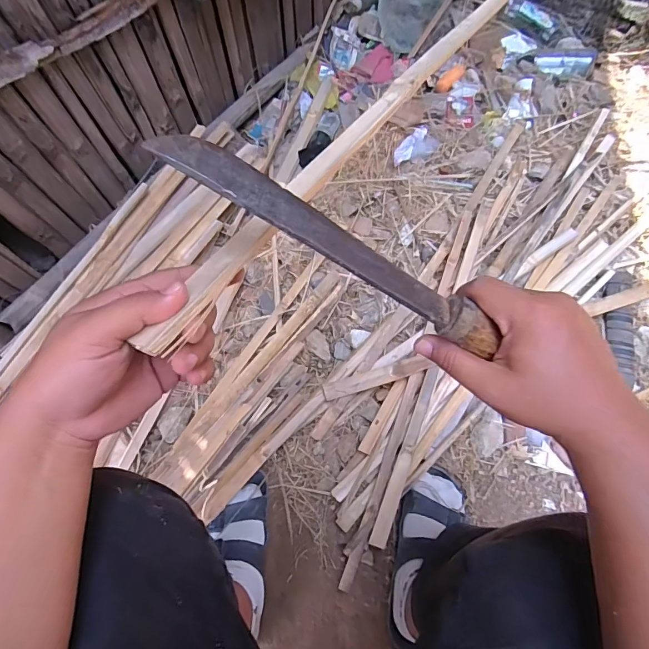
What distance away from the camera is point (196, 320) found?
0.252m

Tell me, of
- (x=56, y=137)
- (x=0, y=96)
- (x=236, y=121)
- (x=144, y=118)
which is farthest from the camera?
(x=236, y=121)

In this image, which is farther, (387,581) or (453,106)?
(453,106)

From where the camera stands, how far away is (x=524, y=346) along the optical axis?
26.4 cm

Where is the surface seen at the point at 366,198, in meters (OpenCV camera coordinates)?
(0.094, -0.284, 0.921)

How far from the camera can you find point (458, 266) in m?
0.808

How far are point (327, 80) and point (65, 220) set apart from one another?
2.401 feet

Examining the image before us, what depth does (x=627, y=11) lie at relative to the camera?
1057mm

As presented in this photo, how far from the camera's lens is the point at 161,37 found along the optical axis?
781 mm

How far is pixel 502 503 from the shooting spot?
699mm

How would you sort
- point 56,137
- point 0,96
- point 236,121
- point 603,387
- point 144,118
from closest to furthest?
point 603,387
point 0,96
point 56,137
point 144,118
point 236,121

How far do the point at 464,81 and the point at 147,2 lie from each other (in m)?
0.769

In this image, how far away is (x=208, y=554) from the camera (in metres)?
0.355

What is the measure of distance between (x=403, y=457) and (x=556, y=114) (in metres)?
0.933

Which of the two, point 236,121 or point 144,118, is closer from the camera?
point 144,118

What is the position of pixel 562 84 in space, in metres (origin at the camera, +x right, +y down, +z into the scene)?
(0.634, -0.640, 1.089)

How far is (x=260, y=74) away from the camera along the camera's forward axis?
1.043m

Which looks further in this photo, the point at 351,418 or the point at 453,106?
the point at 453,106

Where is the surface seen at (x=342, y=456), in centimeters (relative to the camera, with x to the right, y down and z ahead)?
(3.1, 23.0, 71.2)

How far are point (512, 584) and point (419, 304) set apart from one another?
0.752ft

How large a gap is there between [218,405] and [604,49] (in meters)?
1.379

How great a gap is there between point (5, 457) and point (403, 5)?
54.33 inches

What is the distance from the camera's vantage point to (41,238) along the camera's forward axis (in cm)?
77.1
